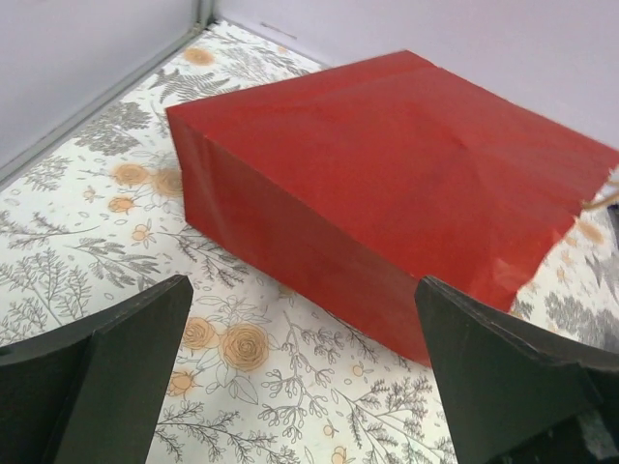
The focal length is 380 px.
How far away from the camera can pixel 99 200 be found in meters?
0.339

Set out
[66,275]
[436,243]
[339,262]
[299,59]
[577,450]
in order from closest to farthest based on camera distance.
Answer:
[577,450] → [436,243] → [339,262] → [66,275] → [299,59]

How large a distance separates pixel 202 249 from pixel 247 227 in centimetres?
7.9

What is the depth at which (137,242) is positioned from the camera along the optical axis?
12.82 inches

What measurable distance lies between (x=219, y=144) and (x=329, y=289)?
0.121 meters

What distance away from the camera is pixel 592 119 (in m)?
0.573

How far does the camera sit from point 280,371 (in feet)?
0.973

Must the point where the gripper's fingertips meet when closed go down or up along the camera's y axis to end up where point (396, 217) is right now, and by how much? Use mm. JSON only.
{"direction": "up", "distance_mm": 29}

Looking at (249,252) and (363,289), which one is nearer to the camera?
(363,289)

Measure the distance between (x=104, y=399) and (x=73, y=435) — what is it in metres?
0.012

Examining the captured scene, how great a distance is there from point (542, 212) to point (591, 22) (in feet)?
1.499

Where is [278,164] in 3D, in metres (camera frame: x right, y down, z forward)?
(-0.021, -0.045, 0.235)

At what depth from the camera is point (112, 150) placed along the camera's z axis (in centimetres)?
37.6

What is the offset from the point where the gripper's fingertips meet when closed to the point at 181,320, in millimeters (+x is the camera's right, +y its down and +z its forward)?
(-45, 12, -9)

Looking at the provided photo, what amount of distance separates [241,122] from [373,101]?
112 millimetres

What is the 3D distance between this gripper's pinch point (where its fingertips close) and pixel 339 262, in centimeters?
7.6

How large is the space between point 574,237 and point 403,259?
46.3cm

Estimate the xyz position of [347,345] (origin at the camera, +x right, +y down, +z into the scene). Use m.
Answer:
(0.031, 0.094, 0.326)

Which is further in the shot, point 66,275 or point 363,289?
point 66,275

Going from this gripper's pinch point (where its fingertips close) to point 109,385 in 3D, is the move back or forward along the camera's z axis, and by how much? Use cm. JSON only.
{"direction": "back", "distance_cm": 5.9}

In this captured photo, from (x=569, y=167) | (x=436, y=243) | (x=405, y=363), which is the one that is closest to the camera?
(x=436, y=243)

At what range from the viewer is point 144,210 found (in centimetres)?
34.7

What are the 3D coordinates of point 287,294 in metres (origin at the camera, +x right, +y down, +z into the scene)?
(-0.022, 0.051, 0.339)

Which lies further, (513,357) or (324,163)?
(324,163)

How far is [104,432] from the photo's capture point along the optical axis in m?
0.088

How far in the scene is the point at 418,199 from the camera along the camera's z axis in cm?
21.5

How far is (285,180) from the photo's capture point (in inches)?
8.85
